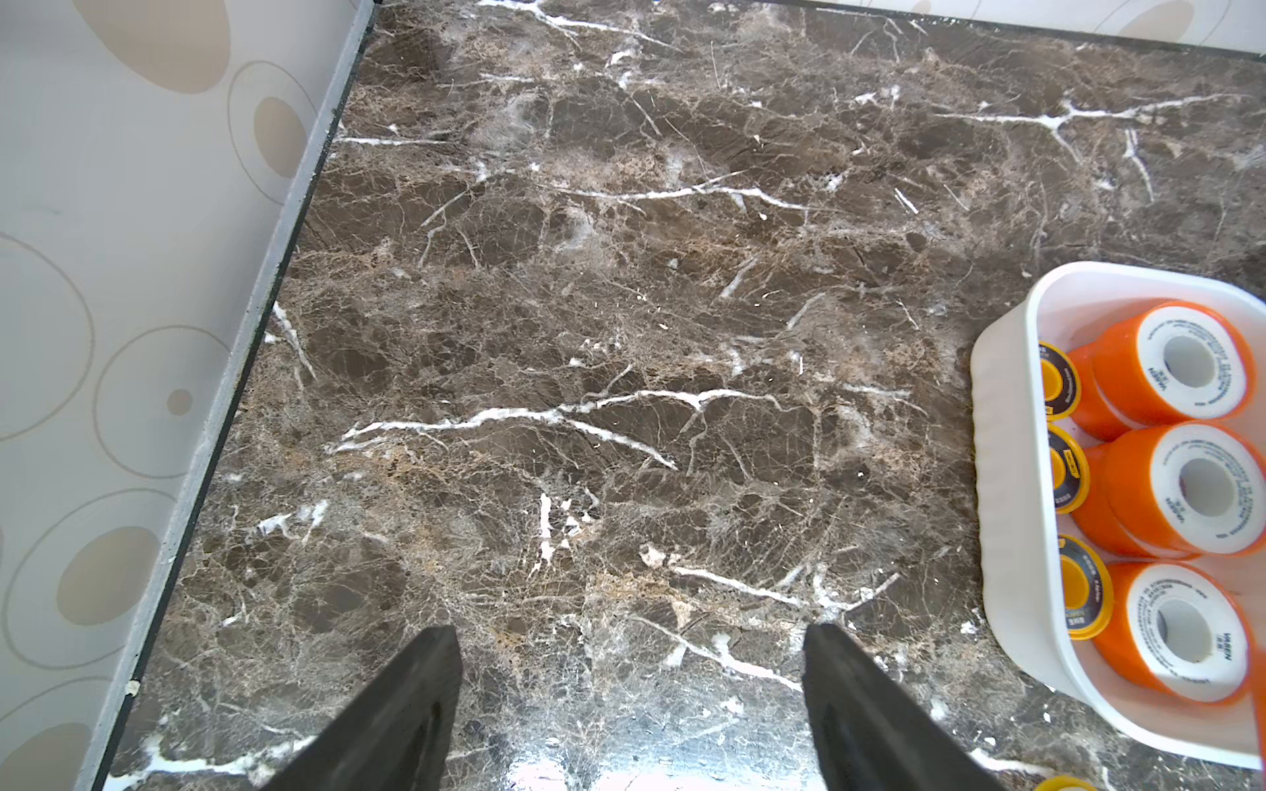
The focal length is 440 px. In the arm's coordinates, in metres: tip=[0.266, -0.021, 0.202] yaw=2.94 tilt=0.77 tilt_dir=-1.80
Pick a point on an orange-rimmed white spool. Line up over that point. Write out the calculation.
Orange-rimmed white spool: pixel (1154, 380)
Spot straight below the gripper: (621, 577)
Gap right in the picture ≈ 0.323 m
Gap up in the picture ≈ 0.106 m
Picture right, in the arm's axes = (cos(yaw), sin(yaw)) = (cos(2.94), sin(2.94)) = (-0.980, 0.200)
Picture up, in the arm's axes = (-sin(yaw), cos(yaw)) = (-0.200, -0.980)
Move = gap right * picture right + gap up * picture up = 0.323 * (-0.980, 0.200) + 0.106 * (-0.200, -0.980) = (-0.338, -0.039) m
New position = tip + move = (0.266, -0.021) + (-0.338, -0.039) = (-0.072, -0.060) m
Length of the move = sqrt((-0.338)^2 + (-0.039)^2) = 0.340 m
Lined up before moving (within 0.02 m)? 0.340 >= 0.02, so no
